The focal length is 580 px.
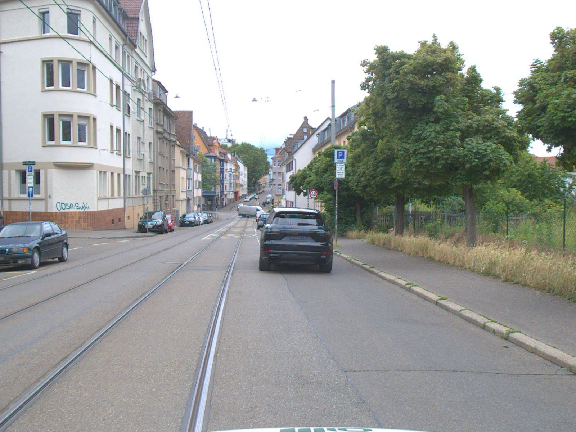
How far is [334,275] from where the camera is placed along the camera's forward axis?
1494 cm

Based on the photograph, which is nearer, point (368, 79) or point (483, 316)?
point (483, 316)

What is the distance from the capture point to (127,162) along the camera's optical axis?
48.9m

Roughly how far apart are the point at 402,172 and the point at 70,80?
3249 cm

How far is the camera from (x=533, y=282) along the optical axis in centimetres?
1152

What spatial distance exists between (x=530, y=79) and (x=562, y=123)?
1.49 m

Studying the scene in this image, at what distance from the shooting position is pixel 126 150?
1931 inches

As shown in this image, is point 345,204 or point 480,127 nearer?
point 480,127

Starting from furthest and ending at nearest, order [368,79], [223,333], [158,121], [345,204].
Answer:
[158,121] → [345,204] → [368,79] → [223,333]

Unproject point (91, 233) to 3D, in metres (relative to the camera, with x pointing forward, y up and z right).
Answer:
(38.03, -1.06, -12.77)

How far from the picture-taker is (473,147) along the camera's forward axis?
1488 cm

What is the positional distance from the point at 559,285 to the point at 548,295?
59 cm

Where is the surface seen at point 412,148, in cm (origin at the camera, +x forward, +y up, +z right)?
(1557, 172, 334)

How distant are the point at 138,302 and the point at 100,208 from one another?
3175 centimetres

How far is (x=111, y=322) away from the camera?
27.1 feet

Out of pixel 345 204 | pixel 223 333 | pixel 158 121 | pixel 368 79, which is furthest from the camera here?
pixel 158 121

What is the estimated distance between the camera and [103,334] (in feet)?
24.6

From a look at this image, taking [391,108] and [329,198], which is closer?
[391,108]

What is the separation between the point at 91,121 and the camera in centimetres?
3822

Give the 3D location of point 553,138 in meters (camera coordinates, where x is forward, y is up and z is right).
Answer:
(8.89, 1.14, 4.09)

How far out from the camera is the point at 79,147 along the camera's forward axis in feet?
123

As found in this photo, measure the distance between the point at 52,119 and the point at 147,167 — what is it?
20304 mm

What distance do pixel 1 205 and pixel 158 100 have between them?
29.3 m
